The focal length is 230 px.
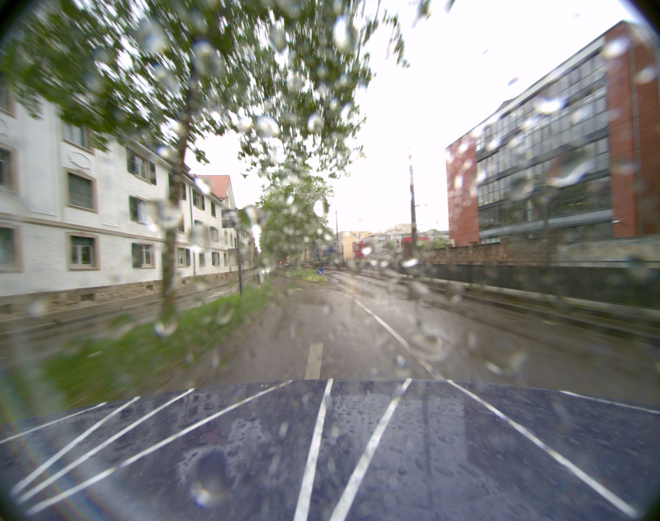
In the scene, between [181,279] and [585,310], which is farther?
[181,279]

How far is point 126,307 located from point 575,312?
16647 mm

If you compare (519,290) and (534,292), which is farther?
(519,290)

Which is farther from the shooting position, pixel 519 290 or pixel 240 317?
pixel 519 290

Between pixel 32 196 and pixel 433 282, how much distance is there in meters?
17.7

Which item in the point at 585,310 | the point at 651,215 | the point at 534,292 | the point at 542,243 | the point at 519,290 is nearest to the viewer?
the point at 585,310

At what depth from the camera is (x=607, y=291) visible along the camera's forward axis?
464 cm

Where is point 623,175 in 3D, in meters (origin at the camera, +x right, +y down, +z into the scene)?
(21.50, -6.46, 17.04)

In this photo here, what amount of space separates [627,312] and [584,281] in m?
0.91

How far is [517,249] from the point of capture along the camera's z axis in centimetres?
1712

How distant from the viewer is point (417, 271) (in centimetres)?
1315

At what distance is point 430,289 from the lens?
36.5 ft

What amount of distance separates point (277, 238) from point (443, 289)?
120 ft

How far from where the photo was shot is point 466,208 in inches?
1256

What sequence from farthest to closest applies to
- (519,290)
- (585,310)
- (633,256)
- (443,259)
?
(443,259), (633,256), (519,290), (585,310)

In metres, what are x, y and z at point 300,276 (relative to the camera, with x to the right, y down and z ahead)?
(-3.08, 1.31, 23.05)

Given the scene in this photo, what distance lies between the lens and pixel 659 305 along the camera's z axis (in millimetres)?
3929

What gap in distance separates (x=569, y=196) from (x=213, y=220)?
1525 inches

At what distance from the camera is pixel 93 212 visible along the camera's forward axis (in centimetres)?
1183

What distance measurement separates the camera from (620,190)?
56.7 ft

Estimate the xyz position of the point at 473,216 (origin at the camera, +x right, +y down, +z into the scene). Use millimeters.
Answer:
(18866, -6112, 30659)

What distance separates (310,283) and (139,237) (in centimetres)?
1208

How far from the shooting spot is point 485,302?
771cm
